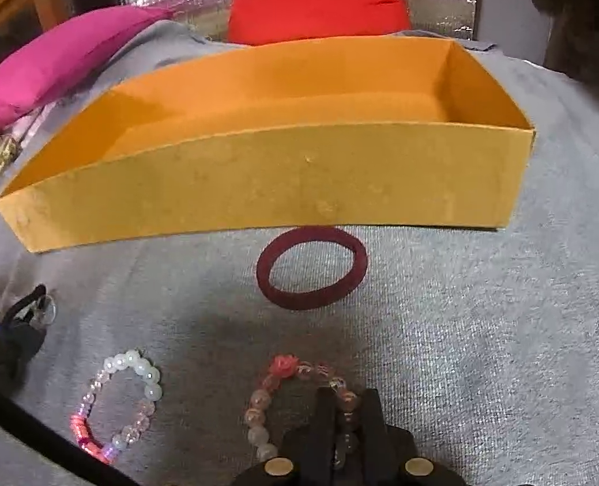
**Question:** Which has the larger distance to the camera, the surface at (399, 74) or the surface at (486, 390)? Return JSON.
**Answer:** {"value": "surface at (399, 74)"}

**Question:** Which has the larger distance to the camera, the surface at (509, 68) or the surface at (497, 443)? Return JSON.
**Answer:** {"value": "surface at (509, 68)"}

**Question:** Which has the larger distance to the camera, the surface at (280, 412) or the surface at (380, 282)? Return JSON.
**Answer:** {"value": "surface at (380, 282)"}

**Question:** Tell me the distance between the surface at (497, 443) and the surface at (595, 83). (in centimeters) Return JSON.
**Answer:** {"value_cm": 101.1}

**Question:** Need depth of the surface at (595, 83) from the camera. (in centimeters) Return JSON.
**Answer:** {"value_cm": 62.2}

**Question:** Estimate the distance that separates the surface at (399, 74) and the surface at (509, 68). (in centimeters) Return JSON.
**Answer:** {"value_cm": 19.7}

**Question:** Length of the straight line joining the surface at (486, 390) and the surface at (380, 282)? (in centimeters) Return JSON.
**Answer:** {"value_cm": 6.8}

